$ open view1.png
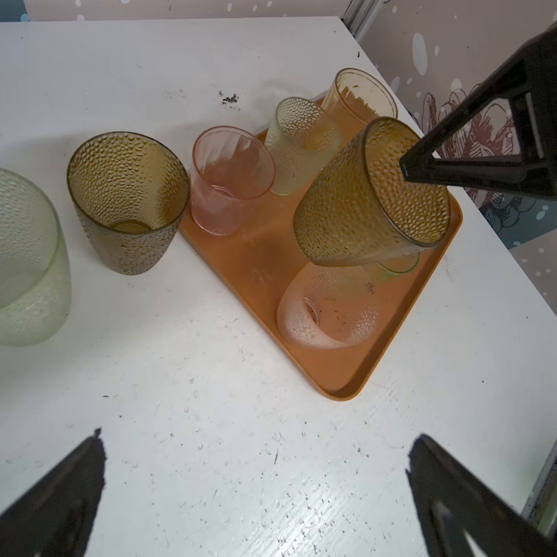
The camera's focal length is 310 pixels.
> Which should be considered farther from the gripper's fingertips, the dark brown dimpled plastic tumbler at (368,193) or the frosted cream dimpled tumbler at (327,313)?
the frosted cream dimpled tumbler
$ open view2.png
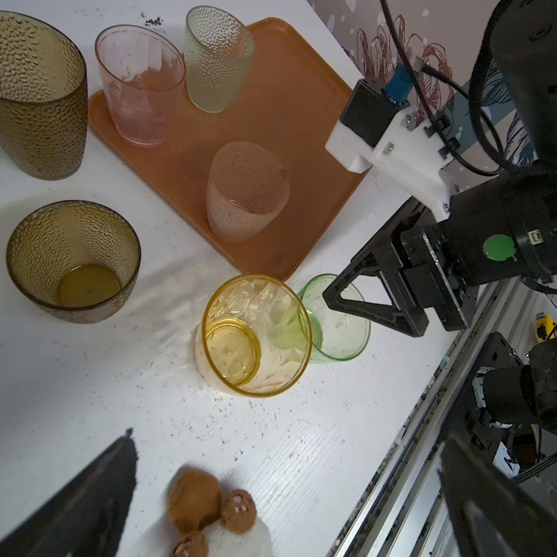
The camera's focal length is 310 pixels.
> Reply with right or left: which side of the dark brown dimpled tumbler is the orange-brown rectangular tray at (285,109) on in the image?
right
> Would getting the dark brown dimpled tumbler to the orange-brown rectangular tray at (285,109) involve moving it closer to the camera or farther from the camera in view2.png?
farther
